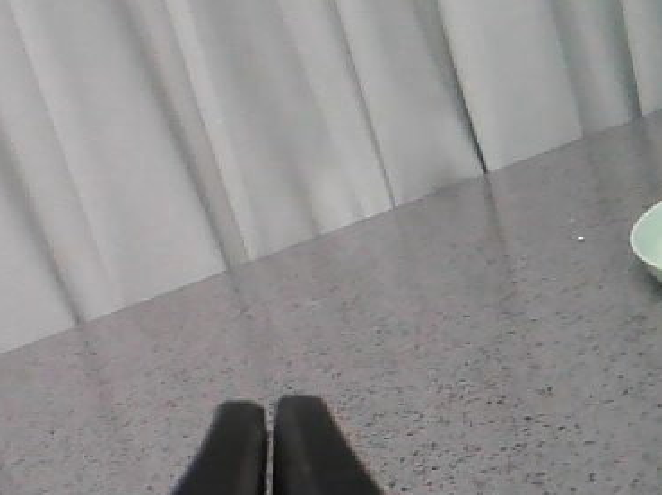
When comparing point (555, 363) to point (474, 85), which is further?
point (474, 85)

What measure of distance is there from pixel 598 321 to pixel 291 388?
170 millimetres

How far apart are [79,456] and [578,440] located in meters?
0.28

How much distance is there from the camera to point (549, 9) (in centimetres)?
81.7

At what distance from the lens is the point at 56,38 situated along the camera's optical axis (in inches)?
28.57

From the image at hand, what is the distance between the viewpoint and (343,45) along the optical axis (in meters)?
0.80

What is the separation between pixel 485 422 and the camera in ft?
1.35

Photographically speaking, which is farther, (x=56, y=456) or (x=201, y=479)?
(x=56, y=456)

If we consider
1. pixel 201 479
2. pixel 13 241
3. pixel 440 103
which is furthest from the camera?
pixel 440 103

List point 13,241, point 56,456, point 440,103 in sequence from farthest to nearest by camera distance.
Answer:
point 440,103
point 13,241
point 56,456

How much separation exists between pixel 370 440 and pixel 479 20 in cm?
49.9

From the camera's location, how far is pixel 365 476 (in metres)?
0.10

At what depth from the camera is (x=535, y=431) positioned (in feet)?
1.29

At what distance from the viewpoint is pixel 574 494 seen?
0.34 m

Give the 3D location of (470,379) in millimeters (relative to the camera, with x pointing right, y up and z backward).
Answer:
(70, -67, -456)

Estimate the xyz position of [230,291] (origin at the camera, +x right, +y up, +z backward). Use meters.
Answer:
(-0.083, -0.036, -0.722)

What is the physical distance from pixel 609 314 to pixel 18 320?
50.2 centimetres

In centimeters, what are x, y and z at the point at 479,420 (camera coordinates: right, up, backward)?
(6.8, -8.0, -41.5)

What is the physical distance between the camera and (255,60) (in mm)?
782

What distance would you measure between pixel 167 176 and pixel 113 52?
0.378 feet

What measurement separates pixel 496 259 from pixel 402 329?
106mm

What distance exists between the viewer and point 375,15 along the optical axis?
787mm
